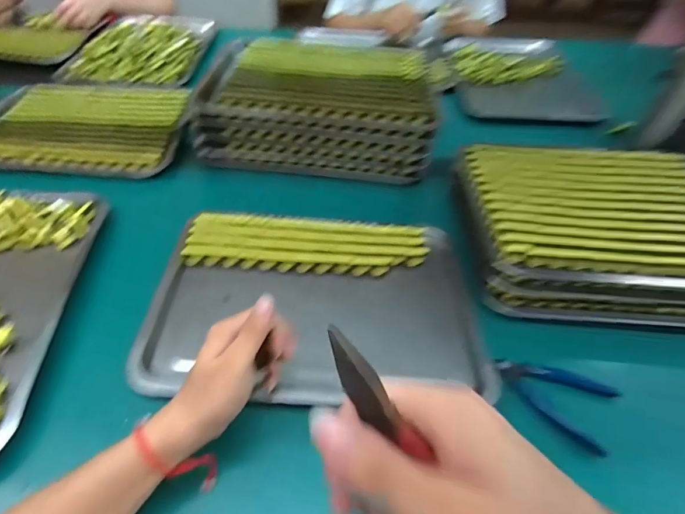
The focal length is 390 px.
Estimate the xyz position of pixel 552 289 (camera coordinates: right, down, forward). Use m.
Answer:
(0.248, 0.039, 0.498)

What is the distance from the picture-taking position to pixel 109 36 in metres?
0.883

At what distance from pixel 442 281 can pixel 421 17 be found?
82.6 centimetres

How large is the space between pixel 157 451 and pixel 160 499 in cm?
7.2

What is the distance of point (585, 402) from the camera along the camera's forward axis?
18.95 inches

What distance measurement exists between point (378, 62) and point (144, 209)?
48.8 cm

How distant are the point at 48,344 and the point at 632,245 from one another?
66.9cm

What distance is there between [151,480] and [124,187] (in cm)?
50.0

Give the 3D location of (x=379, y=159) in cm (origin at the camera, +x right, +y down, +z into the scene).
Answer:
(5.9, -16.3, 66.6)

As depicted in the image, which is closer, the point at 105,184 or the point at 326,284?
the point at 326,284

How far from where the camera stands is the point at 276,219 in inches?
21.78

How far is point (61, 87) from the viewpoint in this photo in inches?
28.98

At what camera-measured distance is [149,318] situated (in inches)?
16.93

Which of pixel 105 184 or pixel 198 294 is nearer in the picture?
pixel 198 294

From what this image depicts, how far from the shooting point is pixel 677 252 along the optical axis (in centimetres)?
50.0

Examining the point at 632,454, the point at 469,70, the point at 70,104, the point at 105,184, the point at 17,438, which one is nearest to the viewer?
the point at 17,438

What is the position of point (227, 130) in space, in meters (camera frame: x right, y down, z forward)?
(-0.188, -0.206, 0.624)

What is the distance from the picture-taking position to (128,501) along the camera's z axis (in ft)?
0.913

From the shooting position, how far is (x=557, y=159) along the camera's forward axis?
643 mm

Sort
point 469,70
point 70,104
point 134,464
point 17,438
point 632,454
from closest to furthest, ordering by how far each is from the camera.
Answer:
point 134,464, point 17,438, point 632,454, point 70,104, point 469,70

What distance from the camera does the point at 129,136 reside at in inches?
26.09

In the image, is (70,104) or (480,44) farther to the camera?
(480,44)

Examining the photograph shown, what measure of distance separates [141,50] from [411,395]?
101.6cm
